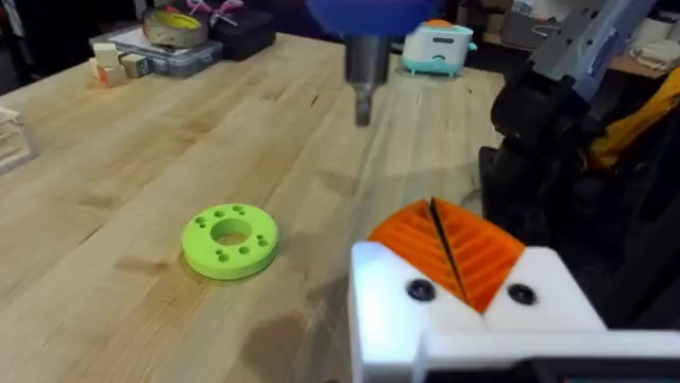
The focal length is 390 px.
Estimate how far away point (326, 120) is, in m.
0.609
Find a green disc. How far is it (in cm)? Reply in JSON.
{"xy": [230, 235], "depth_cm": 38.4}
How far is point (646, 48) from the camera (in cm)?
165.6
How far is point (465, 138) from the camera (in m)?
0.614
